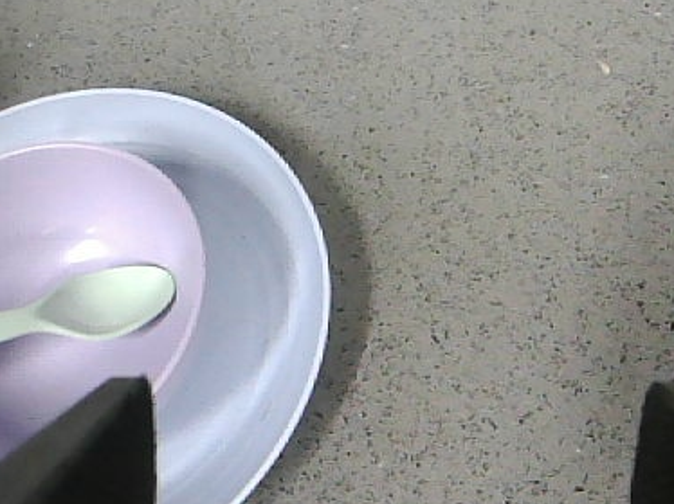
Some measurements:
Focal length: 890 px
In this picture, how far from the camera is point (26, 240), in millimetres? Maybe 402 mm.
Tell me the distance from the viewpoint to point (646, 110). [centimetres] I'd estimate 39 cm.
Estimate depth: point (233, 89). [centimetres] The camera is 44 cm from point (233, 89).
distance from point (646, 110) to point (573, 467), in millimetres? About 167 mm, straight-line.
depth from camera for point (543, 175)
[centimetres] It's about 39 cm away.
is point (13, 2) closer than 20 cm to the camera no
